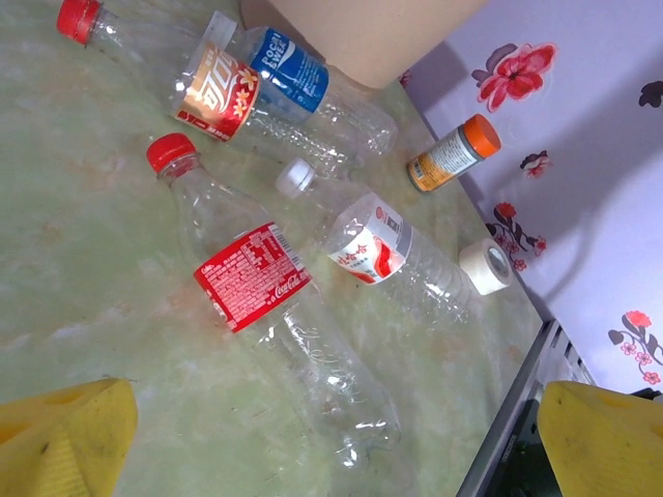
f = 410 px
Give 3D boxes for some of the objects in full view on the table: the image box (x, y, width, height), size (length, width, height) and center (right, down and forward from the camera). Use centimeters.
clear plastic bottle: [147, 134, 253, 335]; [23.7, 4.5, 6.2]; [-4.8, 3.6, 26.1] cm

